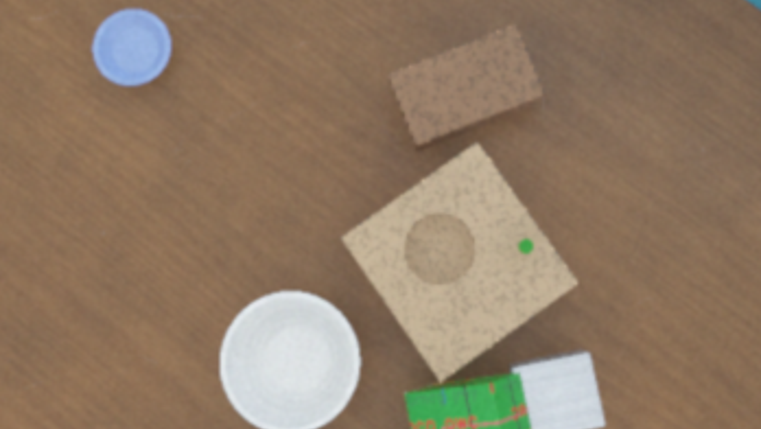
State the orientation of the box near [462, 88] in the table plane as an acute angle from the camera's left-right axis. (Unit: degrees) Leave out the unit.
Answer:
22
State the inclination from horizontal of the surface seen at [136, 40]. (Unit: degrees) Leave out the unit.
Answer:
1
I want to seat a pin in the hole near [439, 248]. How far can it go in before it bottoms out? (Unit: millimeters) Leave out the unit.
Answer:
13
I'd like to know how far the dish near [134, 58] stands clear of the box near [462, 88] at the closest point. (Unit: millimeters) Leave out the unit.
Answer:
170
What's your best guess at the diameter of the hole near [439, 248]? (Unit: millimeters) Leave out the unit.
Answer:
50
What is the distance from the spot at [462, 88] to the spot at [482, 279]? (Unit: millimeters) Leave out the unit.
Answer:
141
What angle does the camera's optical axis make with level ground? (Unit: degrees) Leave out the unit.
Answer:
84
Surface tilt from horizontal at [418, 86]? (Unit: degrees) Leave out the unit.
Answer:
0
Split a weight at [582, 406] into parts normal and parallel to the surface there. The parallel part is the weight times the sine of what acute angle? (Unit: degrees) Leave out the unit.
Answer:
0
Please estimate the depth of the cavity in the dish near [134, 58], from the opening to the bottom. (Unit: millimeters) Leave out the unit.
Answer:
9
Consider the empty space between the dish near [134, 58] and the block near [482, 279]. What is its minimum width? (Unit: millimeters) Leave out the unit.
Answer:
194
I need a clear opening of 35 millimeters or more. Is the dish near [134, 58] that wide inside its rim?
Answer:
yes
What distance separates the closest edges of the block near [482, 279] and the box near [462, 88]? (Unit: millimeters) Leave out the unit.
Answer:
17
